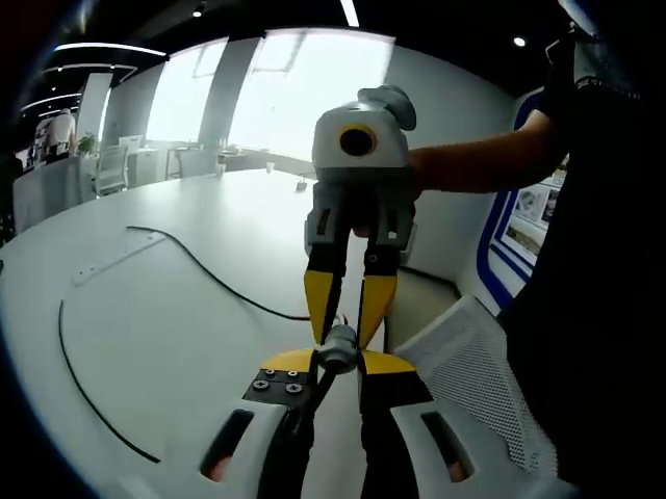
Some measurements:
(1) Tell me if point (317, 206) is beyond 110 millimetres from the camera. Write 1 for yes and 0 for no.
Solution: 1
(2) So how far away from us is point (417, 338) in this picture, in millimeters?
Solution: Approximately 323 millimetres.
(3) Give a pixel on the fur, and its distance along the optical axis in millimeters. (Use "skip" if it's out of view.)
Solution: skip
